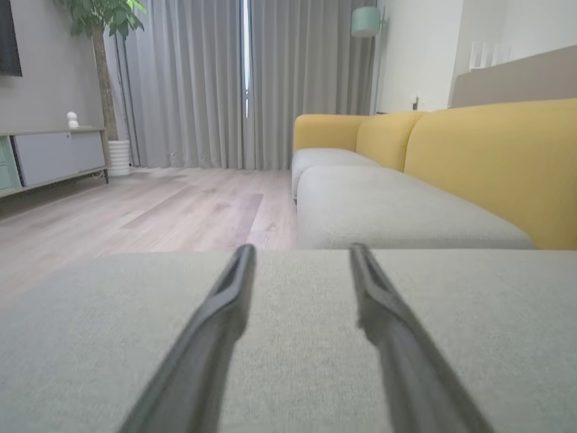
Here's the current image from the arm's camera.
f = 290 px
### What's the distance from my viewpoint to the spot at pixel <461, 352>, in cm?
Approximately 24.9 cm.

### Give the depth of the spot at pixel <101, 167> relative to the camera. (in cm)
I'd estimate 266.2 cm.

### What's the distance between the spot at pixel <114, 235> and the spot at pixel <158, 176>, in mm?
Estimated: 1724 mm.

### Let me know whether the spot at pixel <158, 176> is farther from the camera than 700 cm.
No.

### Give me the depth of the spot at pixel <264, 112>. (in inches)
I'd estimate 142.0 in.

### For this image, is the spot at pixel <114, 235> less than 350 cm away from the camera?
Yes.

